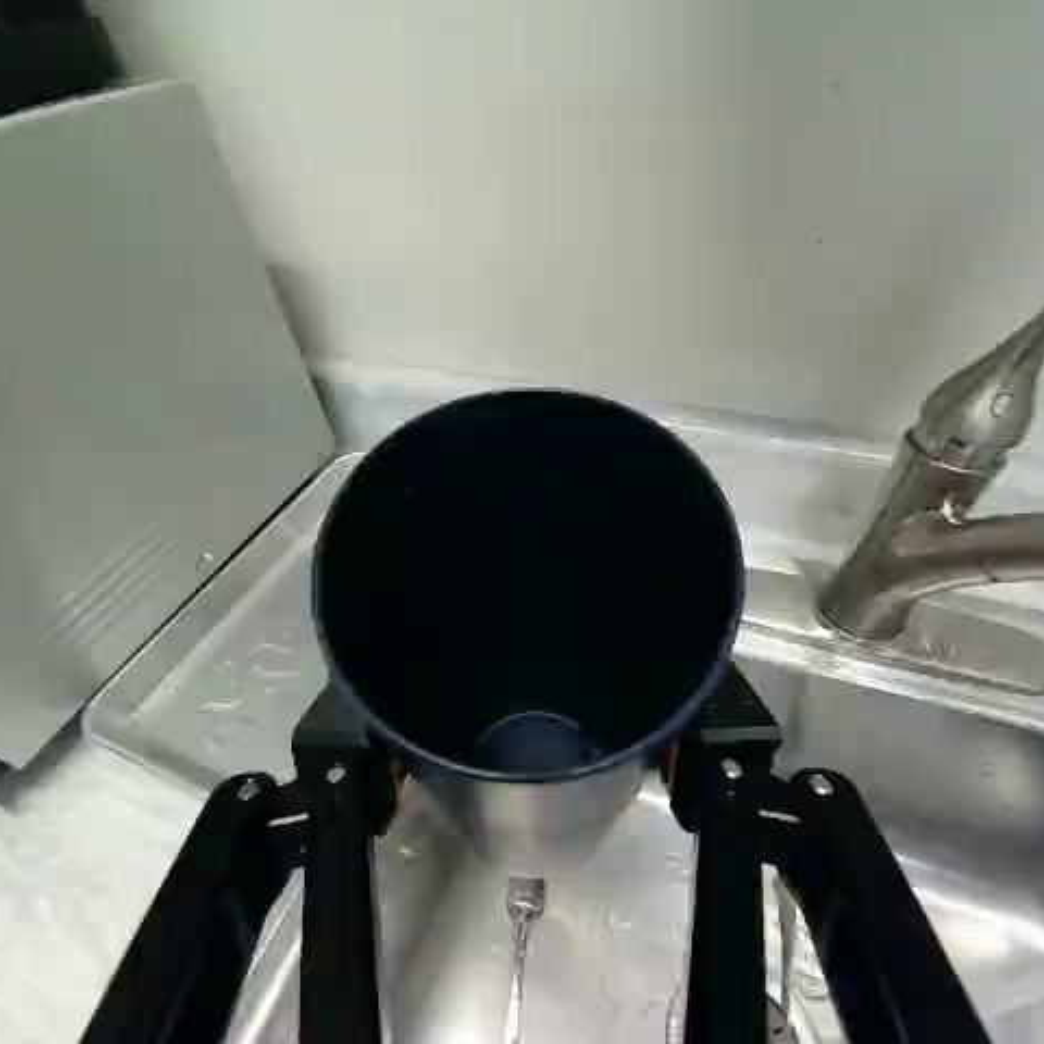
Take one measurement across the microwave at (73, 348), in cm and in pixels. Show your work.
True size ~ 39.9 cm
Edges: (73, 101), (73, 734)
Size in the image = 734 - 101 = 633 px
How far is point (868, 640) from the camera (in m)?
0.36
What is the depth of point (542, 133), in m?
0.34
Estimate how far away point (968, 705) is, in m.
0.34
